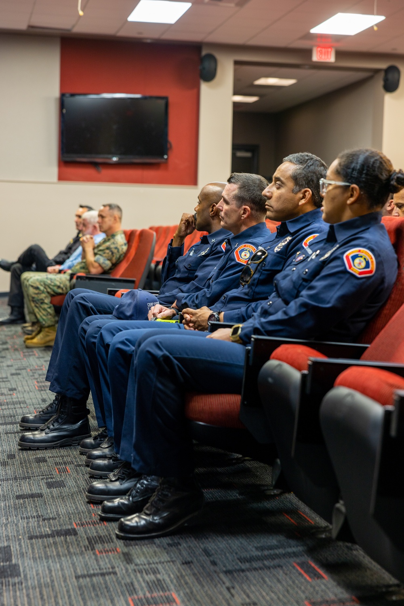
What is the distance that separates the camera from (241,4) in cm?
629

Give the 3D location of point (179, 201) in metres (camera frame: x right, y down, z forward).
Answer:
(-0.30, -1.35, 8.06)

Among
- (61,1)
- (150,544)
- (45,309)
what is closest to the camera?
(150,544)

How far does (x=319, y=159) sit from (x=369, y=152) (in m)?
0.47

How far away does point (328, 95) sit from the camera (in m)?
10.0

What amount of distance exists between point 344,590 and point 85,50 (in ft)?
24.8

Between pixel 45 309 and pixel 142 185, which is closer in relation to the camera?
pixel 45 309

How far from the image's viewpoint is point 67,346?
2.47m

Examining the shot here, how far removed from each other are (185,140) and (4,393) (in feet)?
17.9

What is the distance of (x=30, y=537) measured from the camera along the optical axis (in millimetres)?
1659

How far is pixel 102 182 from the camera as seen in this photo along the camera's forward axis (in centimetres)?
791

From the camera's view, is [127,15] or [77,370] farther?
[127,15]

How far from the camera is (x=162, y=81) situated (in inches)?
309

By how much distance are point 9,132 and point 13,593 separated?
712 cm

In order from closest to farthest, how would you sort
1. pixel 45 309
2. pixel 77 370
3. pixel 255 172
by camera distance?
pixel 77 370 < pixel 45 309 < pixel 255 172

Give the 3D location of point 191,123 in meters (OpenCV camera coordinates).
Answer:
(-0.13, -2.35, 7.95)

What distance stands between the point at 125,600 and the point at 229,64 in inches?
293

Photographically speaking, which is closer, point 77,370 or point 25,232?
point 77,370

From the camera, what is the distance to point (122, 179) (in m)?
7.98

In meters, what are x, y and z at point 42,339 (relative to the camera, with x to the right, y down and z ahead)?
(-1.24, 0.28, 4.70)

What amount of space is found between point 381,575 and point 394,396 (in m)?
0.65

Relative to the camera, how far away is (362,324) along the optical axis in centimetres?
164

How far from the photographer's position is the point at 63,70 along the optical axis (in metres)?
7.65
